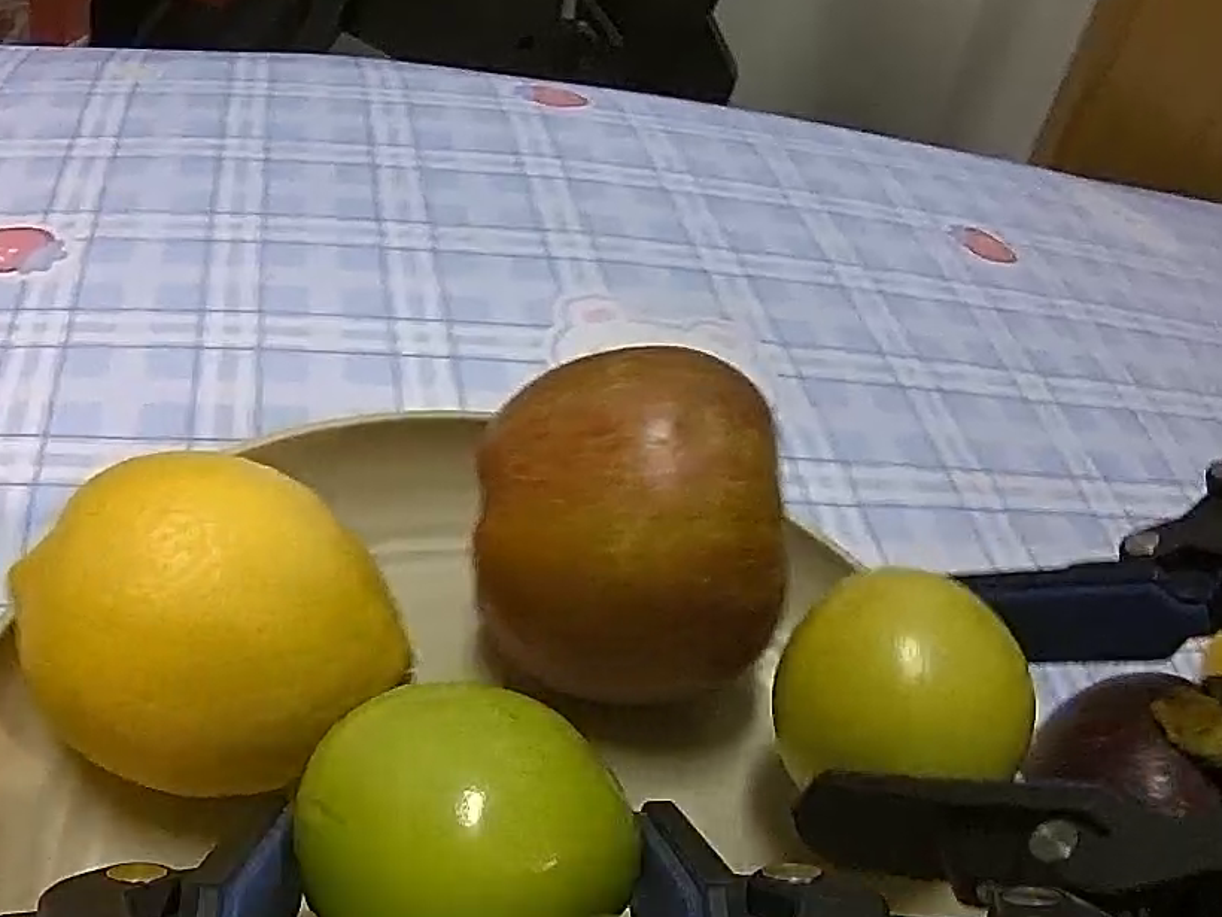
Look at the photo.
Within the frame, could more equal-width items be lined up side by side to the left of the cream ceramic plate at pixel column 12, row 813 than to its right?
A) no B) yes
A)

To protect a centred gripper from the cream ceramic plate at pixel column 12, row 813, on which side should a bumper pad go, right or left?
A) left B) right
A)

